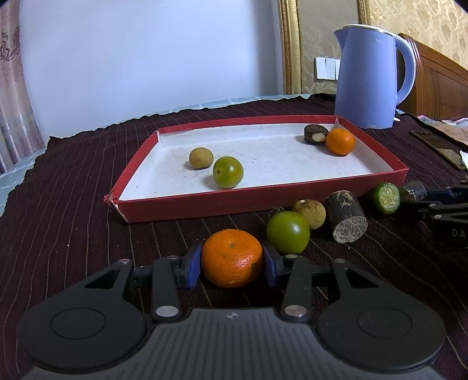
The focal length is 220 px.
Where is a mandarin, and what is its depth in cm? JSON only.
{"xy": [232, 257], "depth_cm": 12.5}
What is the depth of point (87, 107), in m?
0.779
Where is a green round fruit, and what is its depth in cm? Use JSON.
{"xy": [287, 232], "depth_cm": 15.1}
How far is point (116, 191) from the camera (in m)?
0.202
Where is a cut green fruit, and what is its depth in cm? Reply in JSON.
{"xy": [385, 198], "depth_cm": 17.0}
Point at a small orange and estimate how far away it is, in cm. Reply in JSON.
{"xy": [340, 142], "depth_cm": 27.2}
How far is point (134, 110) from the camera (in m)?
0.829
